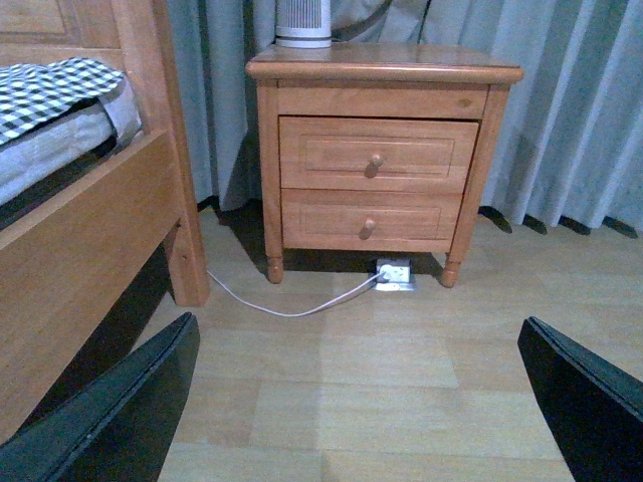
For the spot at pixel (33, 52) versus the power strip seen at (394, 274), the deeper object is the power strip seen at (394, 274).
For the spot at pixel (54, 356) versus the spot at pixel (512, 300), the deeper object is the spot at pixel (512, 300).
For the spot at pixel (436, 294) versus the spot at pixel (52, 41), the deeper object is the spot at pixel (436, 294).
